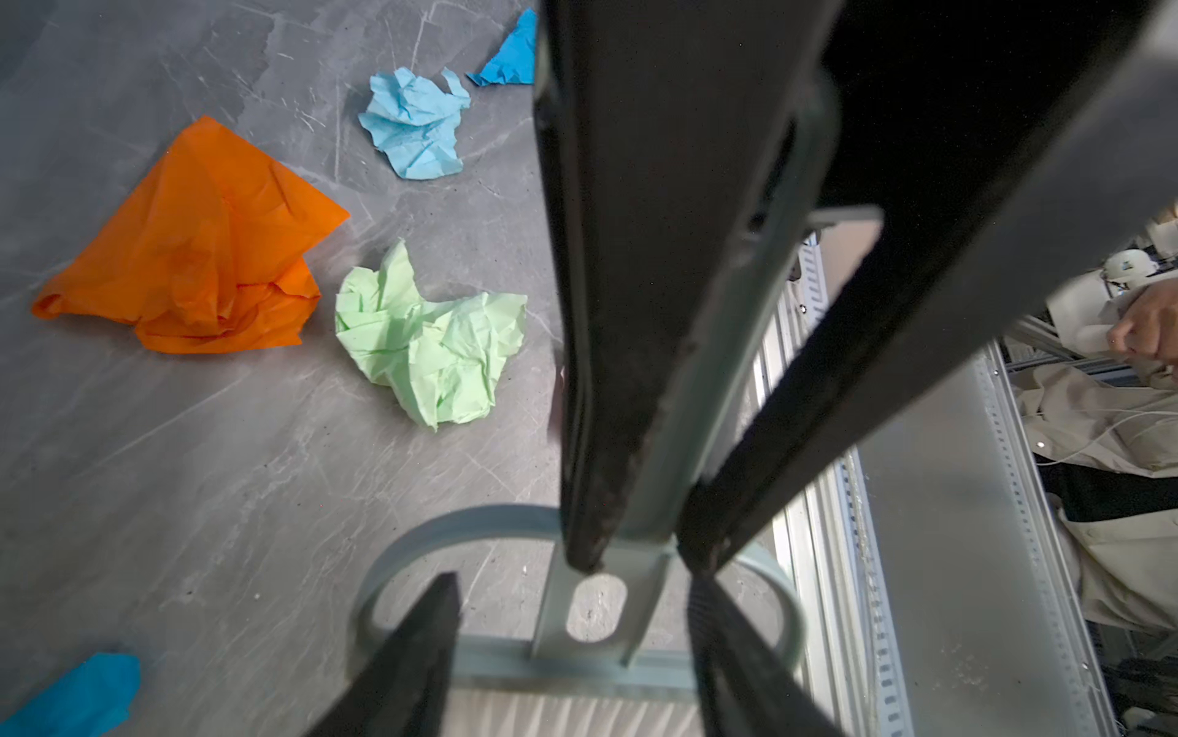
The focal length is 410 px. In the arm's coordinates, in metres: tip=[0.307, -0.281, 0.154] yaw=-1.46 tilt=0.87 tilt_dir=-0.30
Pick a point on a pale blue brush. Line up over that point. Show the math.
Pale blue brush: at (592, 664)
Going straight down, the gripper lands at: (571, 600)
Gap right in the image ≈ 0.007 m
Gap up in the image ≈ -0.015 m
Image right, in the arm's axes = (cos(yaw), sin(yaw)) = (cos(-1.46), sin(-1.46)) = (0.111, -0.994)
Image up, in the arm's axes = (-sin(yaw), cos(yaw)) = (0.994, 0.111)
Move = gap right × image right + gap up × image up = 0.007 × (0.111, -0.994) + (-0.015) × (0.994, 0.111) = (-0.014, -0.009) m
New position = tip + move = (0.307, -0.281) + (-0.014, -0.009) = (0.293, -0.290) m
Length of the move = √((-0.014)² + (-0.009)²) = 0.017 m
Already lined up (within 0.02 m)? 0.017 < 0.02, so yes
